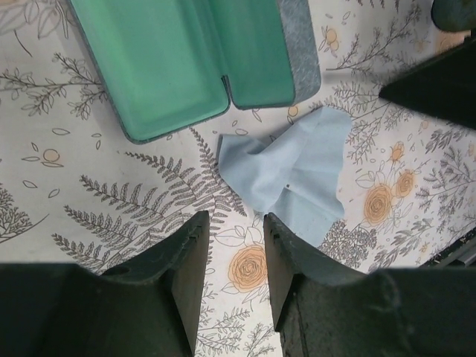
Do you need to move left to be aligned with the light blue cloth near [286, 178]? (Y/N)
N
After going 3 in forward, am I still short of the light blue cloth near [286, 178]? (Y/N)
N
How far does the floral table cover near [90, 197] sit to either side of the jaws? Use inches. Number only. Use signs: + is left.
3.4
Please report the distance between the fingertips and the case. Use inches. Number only.
4.1
